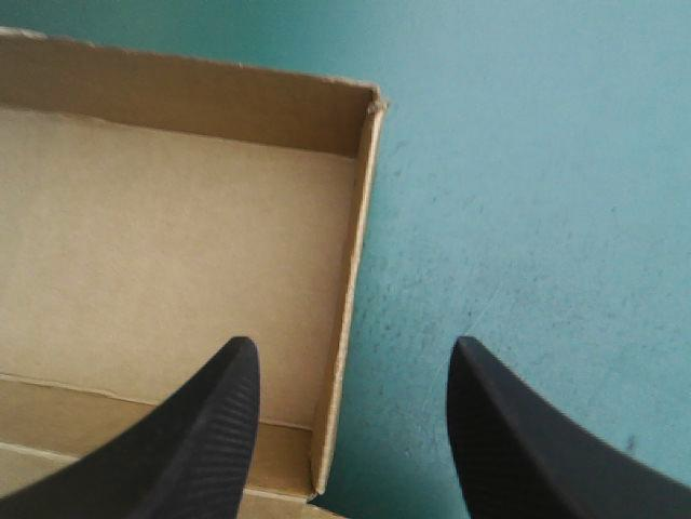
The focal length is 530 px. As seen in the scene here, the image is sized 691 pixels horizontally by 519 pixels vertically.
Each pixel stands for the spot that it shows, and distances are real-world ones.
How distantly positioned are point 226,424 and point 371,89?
0.663ft

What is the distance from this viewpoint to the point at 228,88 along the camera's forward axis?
0.287 m

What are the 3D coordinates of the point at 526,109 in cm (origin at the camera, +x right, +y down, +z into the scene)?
(12.4, -8.5, 36.6)

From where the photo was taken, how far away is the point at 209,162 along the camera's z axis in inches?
14.12

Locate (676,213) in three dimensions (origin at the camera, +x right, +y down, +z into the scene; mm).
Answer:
(215, -14, 349)

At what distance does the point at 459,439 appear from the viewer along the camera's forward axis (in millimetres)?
110

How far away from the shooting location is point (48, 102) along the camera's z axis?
34.9 cm

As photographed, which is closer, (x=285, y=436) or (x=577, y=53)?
(x=285, y=436)

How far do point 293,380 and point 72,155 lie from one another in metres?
0.210

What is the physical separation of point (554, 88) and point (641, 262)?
0.129 m

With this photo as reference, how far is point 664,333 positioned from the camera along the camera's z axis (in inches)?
13.06

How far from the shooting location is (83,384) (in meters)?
0.328

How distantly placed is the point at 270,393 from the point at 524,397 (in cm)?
25.5

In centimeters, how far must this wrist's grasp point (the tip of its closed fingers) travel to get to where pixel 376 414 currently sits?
21.6

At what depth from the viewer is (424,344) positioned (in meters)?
0.333

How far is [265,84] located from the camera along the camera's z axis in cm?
27.7

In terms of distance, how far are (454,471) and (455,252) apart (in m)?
0.131

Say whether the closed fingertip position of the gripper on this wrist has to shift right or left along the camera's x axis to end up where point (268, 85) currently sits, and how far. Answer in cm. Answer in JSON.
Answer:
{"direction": "left", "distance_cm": 4.1}

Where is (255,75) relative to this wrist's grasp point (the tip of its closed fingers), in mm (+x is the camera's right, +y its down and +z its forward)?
(-46, -112, 146)

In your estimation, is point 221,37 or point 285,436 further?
point 221,37

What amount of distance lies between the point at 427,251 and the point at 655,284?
0.472 feet

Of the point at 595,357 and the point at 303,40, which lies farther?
the point at 303,40

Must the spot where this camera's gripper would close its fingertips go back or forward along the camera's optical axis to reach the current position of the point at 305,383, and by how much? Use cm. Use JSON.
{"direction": "forward", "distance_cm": 20.4}

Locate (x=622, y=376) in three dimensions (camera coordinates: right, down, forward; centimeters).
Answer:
(16.9, 8.6, 32.7)

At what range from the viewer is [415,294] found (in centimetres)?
33.9
